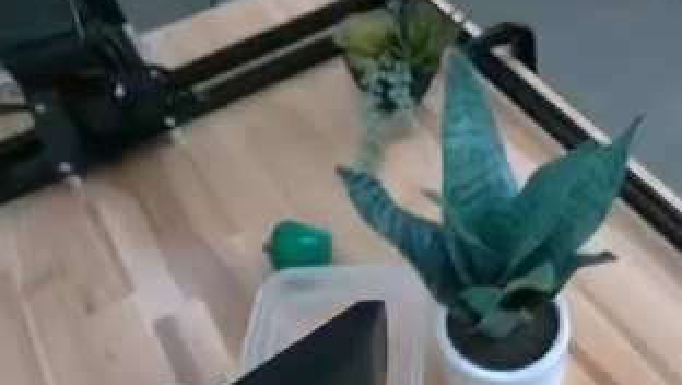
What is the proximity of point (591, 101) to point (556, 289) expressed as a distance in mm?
1665

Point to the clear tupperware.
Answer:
[289,320]

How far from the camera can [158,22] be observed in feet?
8.231

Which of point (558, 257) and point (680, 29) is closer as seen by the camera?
point (558, 257)

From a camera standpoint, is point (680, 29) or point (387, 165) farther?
point (680, 29)

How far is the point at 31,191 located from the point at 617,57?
1746 mm

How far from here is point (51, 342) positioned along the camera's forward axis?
64.6 centimetres

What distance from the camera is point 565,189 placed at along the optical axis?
39.0cm

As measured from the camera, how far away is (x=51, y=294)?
681 mm

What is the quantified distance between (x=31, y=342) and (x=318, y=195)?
26.8 centimetres

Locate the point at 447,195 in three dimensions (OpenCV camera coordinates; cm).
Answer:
(6.8, 0.2, 44.1)

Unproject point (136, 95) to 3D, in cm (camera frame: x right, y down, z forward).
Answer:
(-20.4, -10.0, 78.9)

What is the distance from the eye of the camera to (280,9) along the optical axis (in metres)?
0.915

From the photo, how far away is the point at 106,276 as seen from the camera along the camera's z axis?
682 millimetres

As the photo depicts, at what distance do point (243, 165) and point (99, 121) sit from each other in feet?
0.491

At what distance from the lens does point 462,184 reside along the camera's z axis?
44.2 centimetres

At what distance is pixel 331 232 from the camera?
66.4 cm

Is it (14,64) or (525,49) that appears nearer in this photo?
(14,64)
